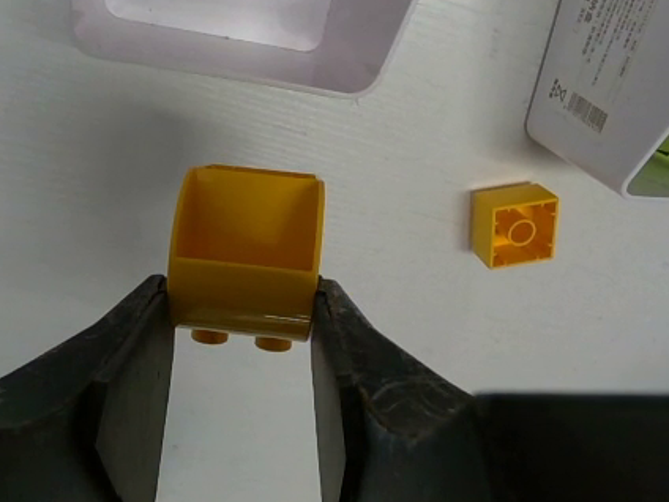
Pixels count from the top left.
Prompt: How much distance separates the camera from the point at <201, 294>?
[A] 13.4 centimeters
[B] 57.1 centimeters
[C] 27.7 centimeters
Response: A

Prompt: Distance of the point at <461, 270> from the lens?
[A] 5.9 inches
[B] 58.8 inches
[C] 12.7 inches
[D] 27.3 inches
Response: C

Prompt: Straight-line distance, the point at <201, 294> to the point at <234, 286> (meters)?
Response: 0.008 meters

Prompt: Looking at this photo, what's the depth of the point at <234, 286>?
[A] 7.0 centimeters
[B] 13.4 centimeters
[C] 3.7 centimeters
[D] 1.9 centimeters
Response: B

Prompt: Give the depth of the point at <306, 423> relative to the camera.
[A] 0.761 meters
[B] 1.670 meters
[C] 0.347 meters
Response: C

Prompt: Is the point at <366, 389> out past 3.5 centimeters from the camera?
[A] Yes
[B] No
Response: A

